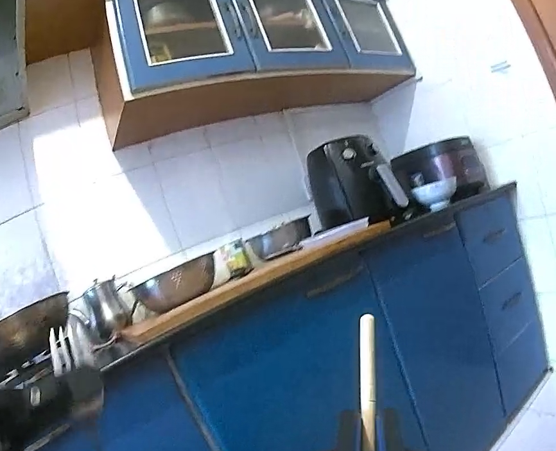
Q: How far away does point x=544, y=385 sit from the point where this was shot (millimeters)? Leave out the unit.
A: 1165
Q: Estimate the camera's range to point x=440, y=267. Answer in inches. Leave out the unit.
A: 38.8
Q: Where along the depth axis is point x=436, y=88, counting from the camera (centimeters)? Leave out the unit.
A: 142.4
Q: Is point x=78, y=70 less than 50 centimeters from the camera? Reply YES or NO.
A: NO
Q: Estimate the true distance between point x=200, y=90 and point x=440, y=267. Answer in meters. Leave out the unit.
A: 0.812
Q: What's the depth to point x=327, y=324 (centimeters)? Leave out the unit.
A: 77.9
